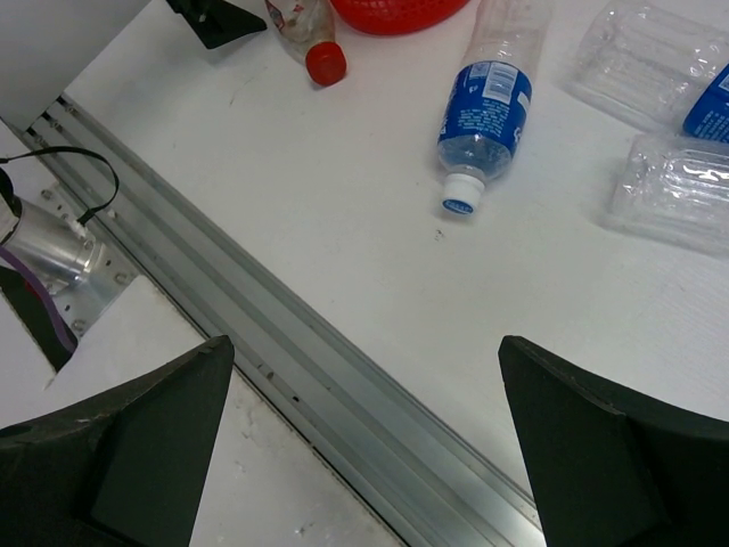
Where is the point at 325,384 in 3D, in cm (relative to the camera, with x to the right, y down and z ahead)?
(-3.6, 8.6, 35.8)

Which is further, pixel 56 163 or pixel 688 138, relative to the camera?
pixel 56 163

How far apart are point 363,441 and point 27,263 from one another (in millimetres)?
354

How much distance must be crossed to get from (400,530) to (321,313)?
173 millimetres

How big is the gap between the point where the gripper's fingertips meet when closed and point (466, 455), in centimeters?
20.4

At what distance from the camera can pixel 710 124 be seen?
0.312 m

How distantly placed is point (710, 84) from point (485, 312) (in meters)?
0.218

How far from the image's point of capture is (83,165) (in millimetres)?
534

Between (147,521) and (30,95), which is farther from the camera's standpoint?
(30,95)

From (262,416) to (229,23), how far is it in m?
0.424

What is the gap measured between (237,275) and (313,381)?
12.9 cm

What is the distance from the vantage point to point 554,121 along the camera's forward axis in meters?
0.383

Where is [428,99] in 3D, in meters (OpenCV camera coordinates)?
(0.056, -0.169, 0.427)

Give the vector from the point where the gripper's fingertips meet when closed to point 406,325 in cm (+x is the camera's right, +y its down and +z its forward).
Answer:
(3.1, 1.5, 20.8)

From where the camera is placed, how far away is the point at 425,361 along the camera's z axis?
0.342 meters

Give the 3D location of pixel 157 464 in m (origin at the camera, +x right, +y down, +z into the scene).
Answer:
(-0.047, 0.042, 0.099)

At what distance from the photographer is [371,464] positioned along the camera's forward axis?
327mm

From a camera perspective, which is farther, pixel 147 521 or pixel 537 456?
pixel 537 456

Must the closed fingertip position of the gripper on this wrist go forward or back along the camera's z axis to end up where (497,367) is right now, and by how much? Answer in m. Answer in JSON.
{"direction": "forward", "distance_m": 0.177}

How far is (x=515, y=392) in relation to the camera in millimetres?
133

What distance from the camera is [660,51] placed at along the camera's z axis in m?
0.343

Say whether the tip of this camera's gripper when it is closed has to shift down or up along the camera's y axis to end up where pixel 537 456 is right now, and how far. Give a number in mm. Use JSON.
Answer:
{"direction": "down", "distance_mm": 24}

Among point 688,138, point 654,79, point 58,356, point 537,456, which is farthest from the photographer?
point 58,356

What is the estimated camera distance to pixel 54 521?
0.068 m

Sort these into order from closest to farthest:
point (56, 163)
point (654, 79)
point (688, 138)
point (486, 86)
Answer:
point (688, 138)
point (486, 86)
point (654, 79)
point (56, 163)

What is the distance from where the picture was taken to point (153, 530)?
0.097 metres

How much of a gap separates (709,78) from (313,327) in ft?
1.155
